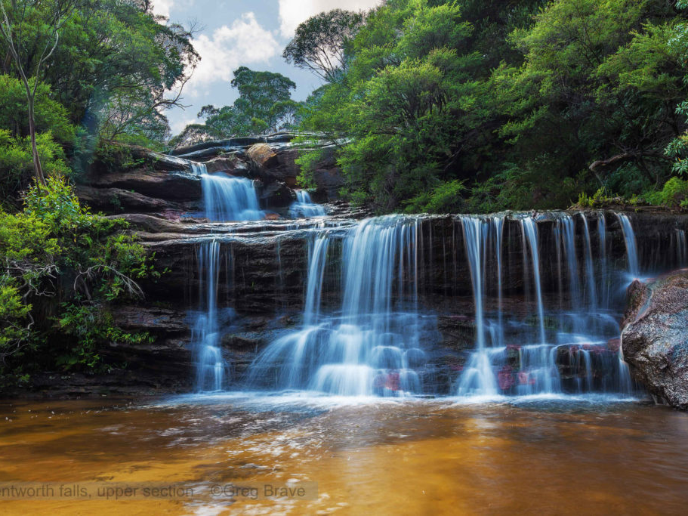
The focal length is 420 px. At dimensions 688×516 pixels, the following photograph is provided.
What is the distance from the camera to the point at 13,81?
14653 mm

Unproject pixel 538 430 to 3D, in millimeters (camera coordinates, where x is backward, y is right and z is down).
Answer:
(-5125, 2373, 2097)

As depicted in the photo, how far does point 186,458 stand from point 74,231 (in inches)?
341

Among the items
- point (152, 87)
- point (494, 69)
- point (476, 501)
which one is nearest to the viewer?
point (476, 501)

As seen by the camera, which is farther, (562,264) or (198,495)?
(562,264)

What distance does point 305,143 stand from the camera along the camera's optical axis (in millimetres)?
21787

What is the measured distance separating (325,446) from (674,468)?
3329 millimetres

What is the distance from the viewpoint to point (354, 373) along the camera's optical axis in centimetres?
841

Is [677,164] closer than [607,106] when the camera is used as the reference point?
Yes

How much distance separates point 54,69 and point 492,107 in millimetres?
18395

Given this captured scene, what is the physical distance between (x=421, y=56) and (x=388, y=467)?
18.1 m

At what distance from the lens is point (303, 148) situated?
2101 cm

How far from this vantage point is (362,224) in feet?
36.2

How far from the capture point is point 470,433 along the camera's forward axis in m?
5.08

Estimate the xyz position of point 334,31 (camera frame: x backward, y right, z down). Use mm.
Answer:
(-41262, -953, -22102)

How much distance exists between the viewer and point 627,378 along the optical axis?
715 centimetres

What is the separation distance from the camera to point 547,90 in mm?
13662

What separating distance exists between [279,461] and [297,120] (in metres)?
49.3

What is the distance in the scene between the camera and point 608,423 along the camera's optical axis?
537 cm

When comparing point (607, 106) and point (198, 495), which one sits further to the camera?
point (607, 106)

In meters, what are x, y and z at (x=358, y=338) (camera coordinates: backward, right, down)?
(-9.31, 0.32, 1.78)

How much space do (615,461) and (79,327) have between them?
9993 mm

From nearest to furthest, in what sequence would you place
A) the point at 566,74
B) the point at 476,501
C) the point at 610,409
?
the point at 476,501 < the point at 610,409 < the point at 566,74
